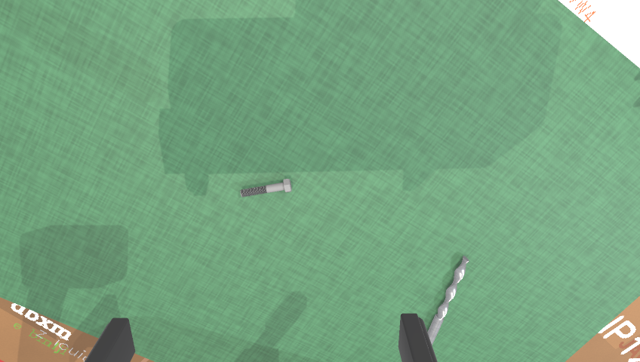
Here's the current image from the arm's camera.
Measured from the camera, the bolt at <268, 188> is twenty-two centimetres away.
For the spot at <460, 253> versus the spot at <593, 6>, the deeper object is the spot at <460, 253>.
The Euclidean distance from the bolt at <268, 188> to the spot at <509, 188> measures twelve centimetres.
The picture puts the spot at <509, 188> at a depth of twenty-three centimetres.
The distance from the spot at <433, 69> to the spot at <106, 1> is fourteen centimetres.
Measured from the camera, the spot at <106, 1> is nineteen centimetres away.
The vector from the spot at <593, 6> to the spot at <460, 253> has a length of thirteen centimetres.
The distance between the camera and the spot at <238, 17> comes out to nineteen centimetres.
